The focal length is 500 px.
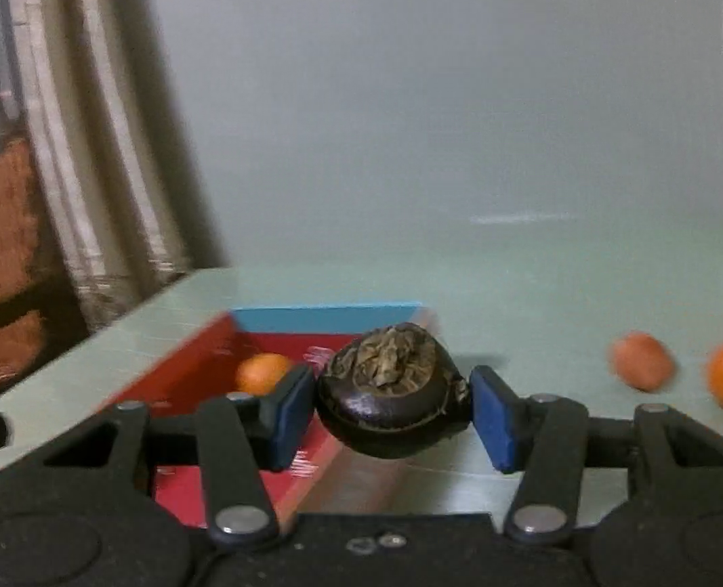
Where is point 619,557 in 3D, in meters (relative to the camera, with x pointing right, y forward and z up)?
(0.029, 0.047, -0.032)

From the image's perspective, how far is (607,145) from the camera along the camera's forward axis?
433mm

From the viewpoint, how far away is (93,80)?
0.679 meters

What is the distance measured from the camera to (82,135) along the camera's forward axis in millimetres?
683

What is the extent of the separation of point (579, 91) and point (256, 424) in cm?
45.3

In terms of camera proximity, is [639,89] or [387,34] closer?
[639,89]

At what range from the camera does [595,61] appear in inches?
15.84

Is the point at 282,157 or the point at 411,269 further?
the point at 282,157

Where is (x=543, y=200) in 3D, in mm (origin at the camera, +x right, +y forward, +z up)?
(188, 493, 95)

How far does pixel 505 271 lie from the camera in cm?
45.1

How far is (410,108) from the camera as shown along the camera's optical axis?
1.734 feet

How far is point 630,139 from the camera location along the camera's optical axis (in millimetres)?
417

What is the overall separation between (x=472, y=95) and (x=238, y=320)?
0.324 metres

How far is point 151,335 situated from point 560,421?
0.528 m

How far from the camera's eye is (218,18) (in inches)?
24.07

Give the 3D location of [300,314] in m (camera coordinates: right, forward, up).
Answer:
(-0.042, 0.348, -0.015)

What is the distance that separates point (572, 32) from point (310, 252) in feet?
1.453

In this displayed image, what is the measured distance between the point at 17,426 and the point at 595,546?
0.511 metres

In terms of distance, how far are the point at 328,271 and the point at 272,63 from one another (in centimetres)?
28.0

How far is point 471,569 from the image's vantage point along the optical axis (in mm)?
50

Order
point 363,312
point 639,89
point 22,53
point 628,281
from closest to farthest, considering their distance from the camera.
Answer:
point 363,312 → point 628,281 → point 639,89 → point 22,53

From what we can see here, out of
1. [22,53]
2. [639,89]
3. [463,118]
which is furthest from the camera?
[22,53]

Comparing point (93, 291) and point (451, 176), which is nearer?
point (451, 176)
